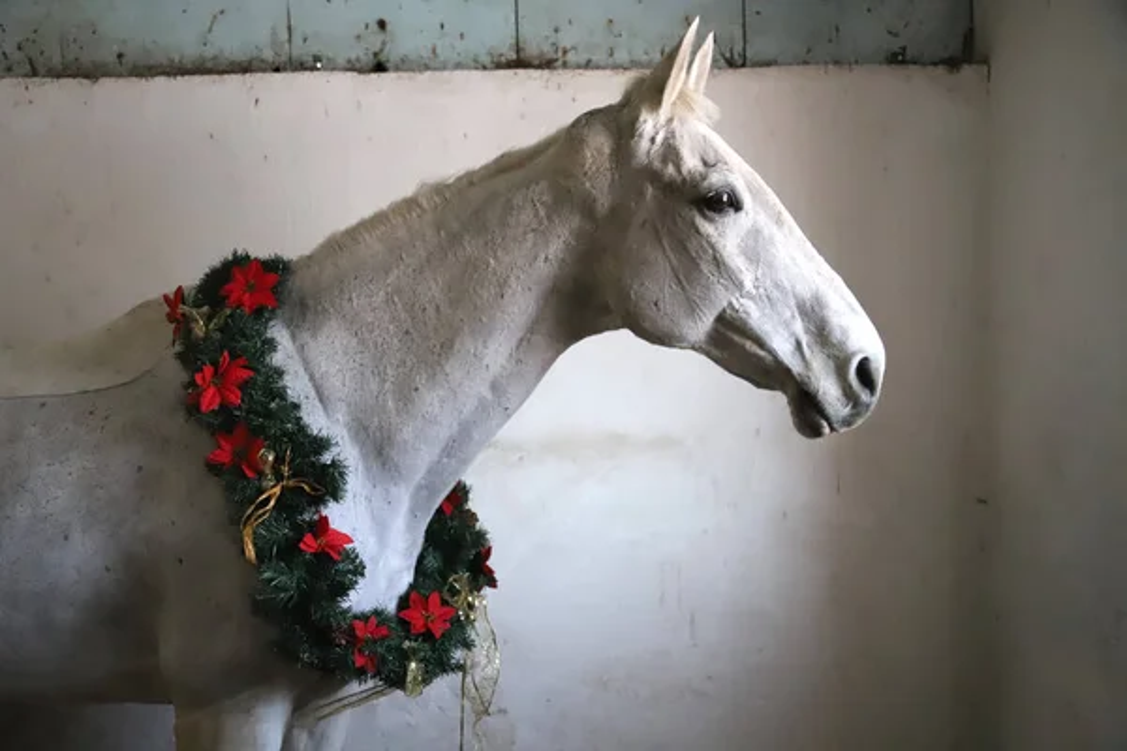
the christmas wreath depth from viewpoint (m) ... 2.1
